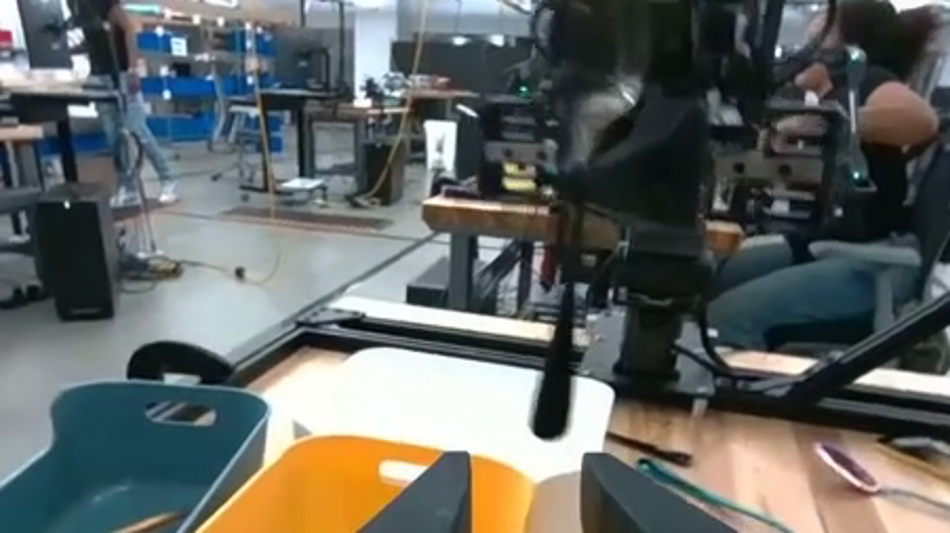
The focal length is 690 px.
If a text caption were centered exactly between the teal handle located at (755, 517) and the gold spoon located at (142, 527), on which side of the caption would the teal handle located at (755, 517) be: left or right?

right

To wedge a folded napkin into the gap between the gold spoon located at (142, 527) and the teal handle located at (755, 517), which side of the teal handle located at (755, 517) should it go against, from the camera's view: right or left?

left

